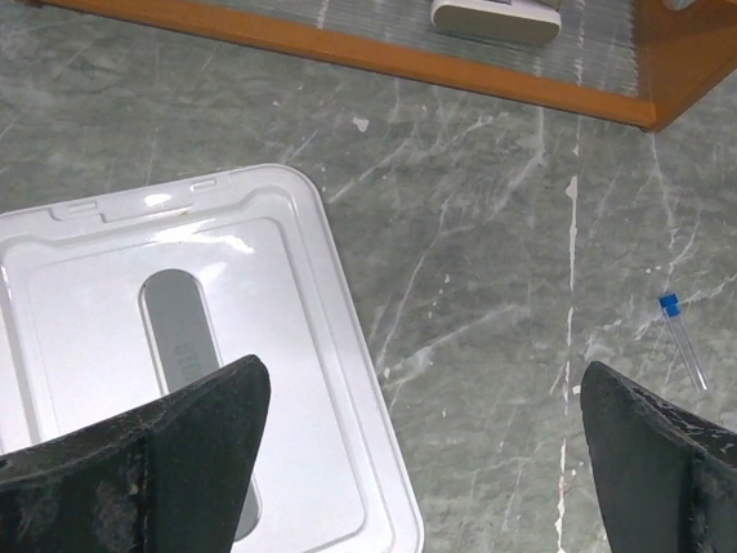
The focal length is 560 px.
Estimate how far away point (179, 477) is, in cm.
9.9
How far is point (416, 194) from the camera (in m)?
0.423
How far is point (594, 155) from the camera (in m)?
0.474
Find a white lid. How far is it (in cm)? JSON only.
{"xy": [68, 288], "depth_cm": 33.6}
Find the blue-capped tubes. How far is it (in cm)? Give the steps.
Location: (683, 339)
Endpoints: (666, 294), (700, 390)
Size in pixels = sqrt((700 - 666)**2 + (390 - 294)**2) = 102 px
Actual size ~ 8.2 cm
Depth = focal length * actual size / size in pixels = 560 * 8.2 / 102 = 45.0 cm
